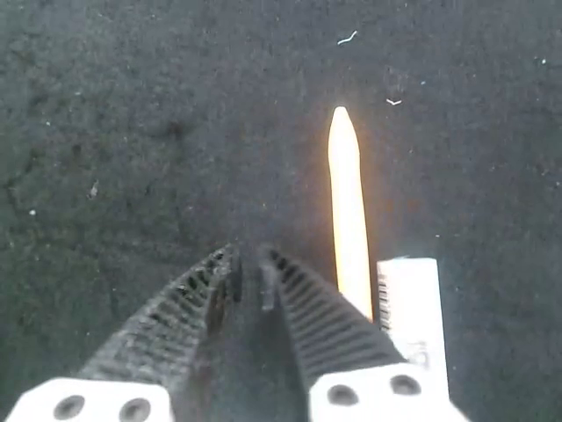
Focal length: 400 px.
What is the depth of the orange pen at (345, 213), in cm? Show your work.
Real span ≈ 1.1 cm
Edges: (333, 214), (365, 212)
Span in the image = √((365 − 333)² + (214 − 212)²) = 32 px
Depth = focal length × real span ÷ span in the image = 400 × 1.1 ÷ 32 = 13.8 cm
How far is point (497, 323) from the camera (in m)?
0.145
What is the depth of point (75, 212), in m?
0.148
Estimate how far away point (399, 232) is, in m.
0.148
